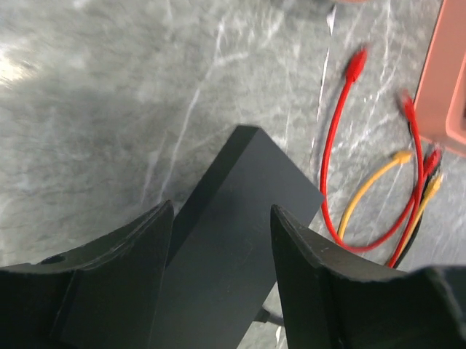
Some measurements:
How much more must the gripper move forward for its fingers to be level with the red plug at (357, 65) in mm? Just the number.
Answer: 160
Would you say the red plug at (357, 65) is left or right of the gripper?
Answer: right
